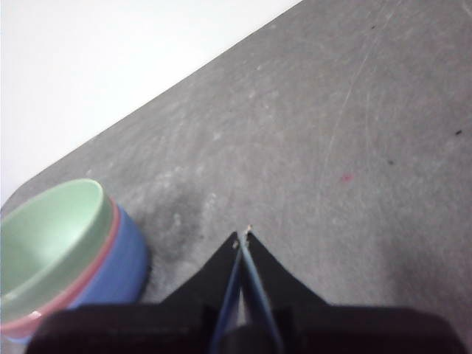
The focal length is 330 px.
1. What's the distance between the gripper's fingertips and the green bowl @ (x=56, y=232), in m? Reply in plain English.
Straight-line range from the fingertips to the green bowl @ (x=56, y=232): 0.317 meters.
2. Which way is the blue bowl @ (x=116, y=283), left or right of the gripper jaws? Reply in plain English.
In the photo, the blue bowl @ (x=116, y=283) is found to the left of the gripper.
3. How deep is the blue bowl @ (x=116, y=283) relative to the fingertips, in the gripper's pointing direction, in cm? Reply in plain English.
The remaining forward travel before the fingers are even with the blue bowl @ (x=116, y=283) is 12.1 centimeters.
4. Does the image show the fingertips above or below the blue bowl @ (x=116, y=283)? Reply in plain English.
In the image, the fingertips are above the blue bowl @ (x=116, y=283).
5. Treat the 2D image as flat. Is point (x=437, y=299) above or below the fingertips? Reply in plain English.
In the 2D image, point (x=437, y=299) is below the fingertips.
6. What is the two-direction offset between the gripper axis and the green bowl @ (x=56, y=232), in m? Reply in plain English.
The in-plane displacement from the gripper axis to the green bowl @ (x=56, y=232) amounts to 0.205 meters left and 0.121 meters down.
